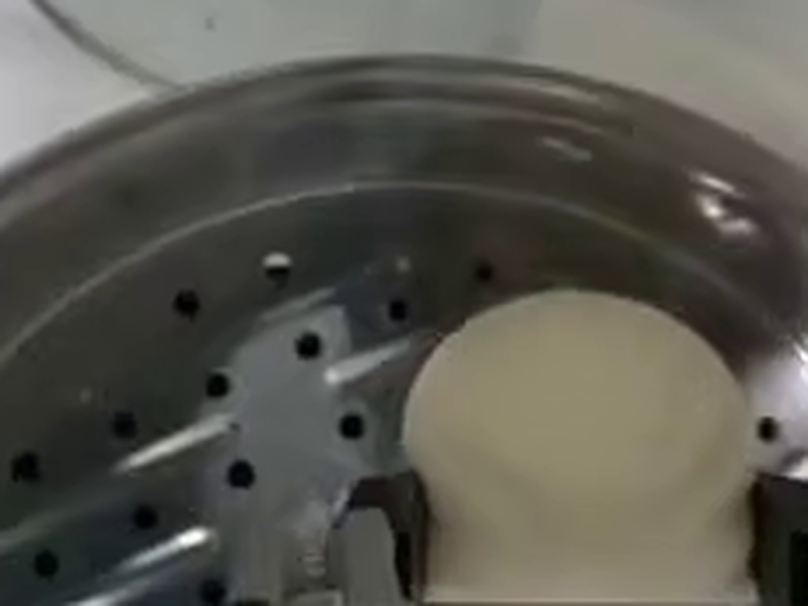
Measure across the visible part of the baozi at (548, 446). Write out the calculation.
True size ≈ 6.8 cm
Edges: (407, 446), (757, 446)
Size in pixels = 757 - 407 = 350 px
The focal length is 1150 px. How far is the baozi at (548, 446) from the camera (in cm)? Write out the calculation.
Depth = focal length × true size / size in pixels = 1150 × 6.8 / 350 = 22.3 cm
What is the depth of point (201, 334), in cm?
28.4
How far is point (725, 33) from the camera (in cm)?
49.1
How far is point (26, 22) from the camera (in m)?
0.456
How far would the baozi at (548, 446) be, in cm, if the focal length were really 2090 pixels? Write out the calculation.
Depth = focal length × true size / size in pixels = 2090 × 6.8 / 350 = 40.6 cm
